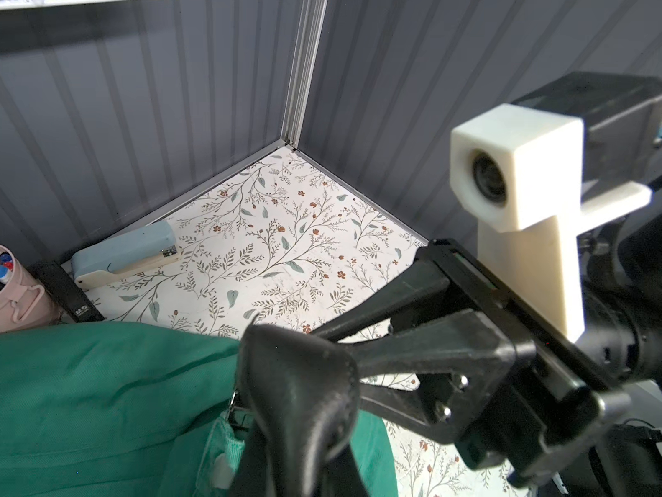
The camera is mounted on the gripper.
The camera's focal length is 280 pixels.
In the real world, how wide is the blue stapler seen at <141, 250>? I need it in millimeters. about 62 mm
